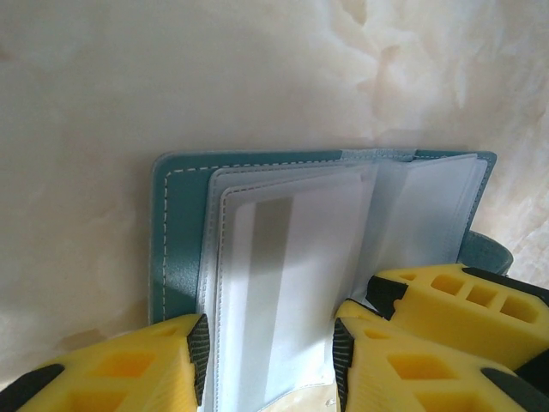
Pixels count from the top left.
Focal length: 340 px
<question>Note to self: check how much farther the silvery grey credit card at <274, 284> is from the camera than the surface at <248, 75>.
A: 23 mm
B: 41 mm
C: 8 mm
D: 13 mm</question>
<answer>A</answer>
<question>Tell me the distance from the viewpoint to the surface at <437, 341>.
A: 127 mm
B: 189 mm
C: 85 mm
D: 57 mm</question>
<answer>A</answer>
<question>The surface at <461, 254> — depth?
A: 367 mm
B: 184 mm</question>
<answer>B</answer>
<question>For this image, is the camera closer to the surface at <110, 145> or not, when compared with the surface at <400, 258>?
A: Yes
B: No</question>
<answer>A</answer>
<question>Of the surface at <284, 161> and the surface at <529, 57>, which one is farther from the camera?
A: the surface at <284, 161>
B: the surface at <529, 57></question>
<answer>B</answer>
